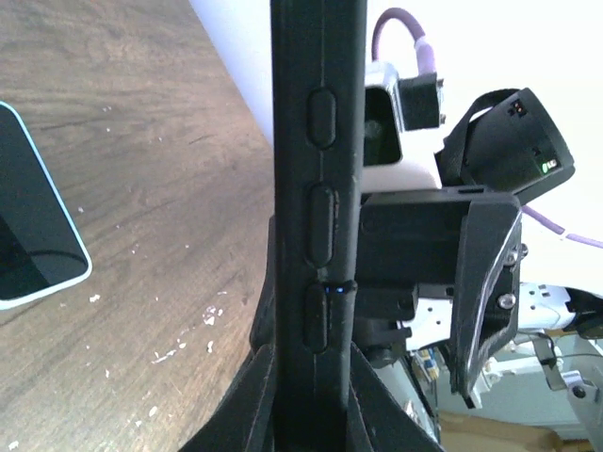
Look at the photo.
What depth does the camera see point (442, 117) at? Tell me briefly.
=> It's 16.3 centimeters away.
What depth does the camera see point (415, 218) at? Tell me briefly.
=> It's 17.6 centimeters away.
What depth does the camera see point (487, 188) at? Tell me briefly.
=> It's 17.6 centimeters away.
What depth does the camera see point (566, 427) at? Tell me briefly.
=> It's 296.8 centimeters away.
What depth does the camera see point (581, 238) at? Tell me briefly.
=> It's 33.6 centimeters away.
